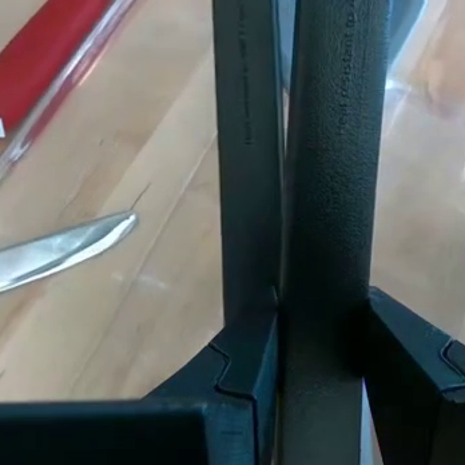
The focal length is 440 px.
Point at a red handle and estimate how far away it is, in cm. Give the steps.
Location: (31, 60)
Edge pixels: (7, 44), (52, 78)
Apparent size = √((52 - 7)² + (78 - 44)²) = 56 px
Real size ≈ 2.4 cm
Depth = focal length × real size / apparent size = 440 × 2.4 / 56 = 18.9 cm
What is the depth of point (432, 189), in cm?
18.8
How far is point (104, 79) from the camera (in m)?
0.197
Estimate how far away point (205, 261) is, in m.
0.174
